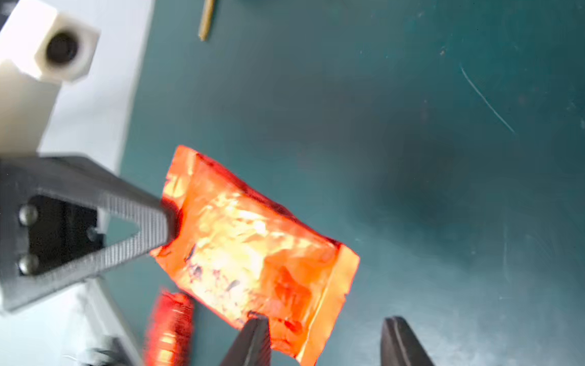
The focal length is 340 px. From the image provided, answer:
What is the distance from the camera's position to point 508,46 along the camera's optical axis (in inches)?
6.79

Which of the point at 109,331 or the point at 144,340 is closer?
the point at 144,340

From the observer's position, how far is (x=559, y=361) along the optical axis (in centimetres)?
14.8

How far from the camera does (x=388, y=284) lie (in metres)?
0.212

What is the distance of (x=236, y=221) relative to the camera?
0.154 m

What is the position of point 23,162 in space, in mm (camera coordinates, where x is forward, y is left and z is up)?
(165, 122, 10)

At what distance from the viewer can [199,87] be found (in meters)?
0.445

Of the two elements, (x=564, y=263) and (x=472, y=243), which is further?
(x=472, y=243)

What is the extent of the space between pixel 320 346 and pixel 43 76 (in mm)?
169

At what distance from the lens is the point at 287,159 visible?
0.296 metres

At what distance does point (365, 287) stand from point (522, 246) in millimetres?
95

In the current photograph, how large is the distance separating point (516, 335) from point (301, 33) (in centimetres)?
26.0

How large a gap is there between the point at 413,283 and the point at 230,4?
0.370m

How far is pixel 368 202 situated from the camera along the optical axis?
0.752 feet

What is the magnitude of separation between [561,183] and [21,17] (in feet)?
0.860

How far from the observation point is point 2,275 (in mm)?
169

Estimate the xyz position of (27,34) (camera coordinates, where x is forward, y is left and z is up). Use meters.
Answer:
(0.162, 0.123, 0.065)

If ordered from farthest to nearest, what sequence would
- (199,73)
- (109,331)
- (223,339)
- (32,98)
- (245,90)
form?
(109,331), (199,73), (245,90), (223,339), (32,98)

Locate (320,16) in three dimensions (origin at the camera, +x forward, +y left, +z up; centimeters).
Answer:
(28.9, -2.5, 13.7)

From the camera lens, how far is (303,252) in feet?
0.471

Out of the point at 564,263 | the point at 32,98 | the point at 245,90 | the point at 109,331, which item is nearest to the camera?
the point at 564,263

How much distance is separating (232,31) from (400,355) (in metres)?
0.395

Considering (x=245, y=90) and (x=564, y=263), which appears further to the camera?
(x=245, y=90)
